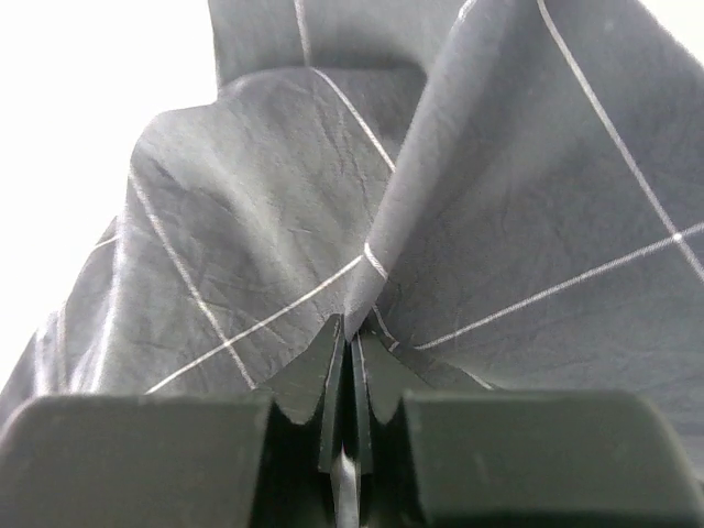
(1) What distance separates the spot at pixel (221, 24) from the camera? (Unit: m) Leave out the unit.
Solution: 0.206
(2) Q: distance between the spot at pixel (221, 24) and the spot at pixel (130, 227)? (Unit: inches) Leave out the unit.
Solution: 4.2
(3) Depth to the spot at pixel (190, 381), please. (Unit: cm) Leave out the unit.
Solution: 16.4
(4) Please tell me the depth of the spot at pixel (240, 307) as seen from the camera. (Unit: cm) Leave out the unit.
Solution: 16.6
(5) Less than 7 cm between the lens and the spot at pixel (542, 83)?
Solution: no
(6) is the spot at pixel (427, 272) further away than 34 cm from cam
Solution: no
